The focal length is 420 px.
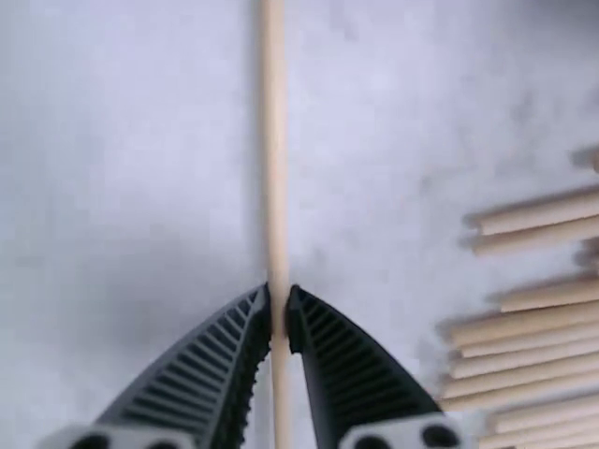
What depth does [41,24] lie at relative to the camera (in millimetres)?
104

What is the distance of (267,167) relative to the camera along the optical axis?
11.4 cm

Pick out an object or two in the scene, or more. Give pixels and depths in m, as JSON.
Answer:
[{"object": "single chopstick", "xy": [272, 140], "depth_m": 0.111}]

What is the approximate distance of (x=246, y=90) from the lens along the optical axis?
0.107 metres

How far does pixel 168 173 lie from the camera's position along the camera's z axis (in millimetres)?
116

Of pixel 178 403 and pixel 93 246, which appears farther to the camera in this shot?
pixel 93 246

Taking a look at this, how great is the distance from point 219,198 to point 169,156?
0.056 ft

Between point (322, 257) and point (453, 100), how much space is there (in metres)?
0.054

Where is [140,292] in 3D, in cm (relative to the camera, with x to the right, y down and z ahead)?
(-4.8, 2.0, 12.9)

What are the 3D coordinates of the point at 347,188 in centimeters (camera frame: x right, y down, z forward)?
(1.3, -1.0, 11.5)

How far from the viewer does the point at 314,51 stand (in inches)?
4.09

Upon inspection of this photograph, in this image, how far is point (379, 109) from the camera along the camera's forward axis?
108 millimetres

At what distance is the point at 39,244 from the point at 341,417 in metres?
0.099

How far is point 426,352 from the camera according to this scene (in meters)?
0.132

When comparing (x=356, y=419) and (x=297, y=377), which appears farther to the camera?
(x=297, y=377)

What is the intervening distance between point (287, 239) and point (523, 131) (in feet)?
0.223

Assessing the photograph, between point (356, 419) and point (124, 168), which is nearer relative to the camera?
point (356, 419)

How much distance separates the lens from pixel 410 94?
0.106 metres
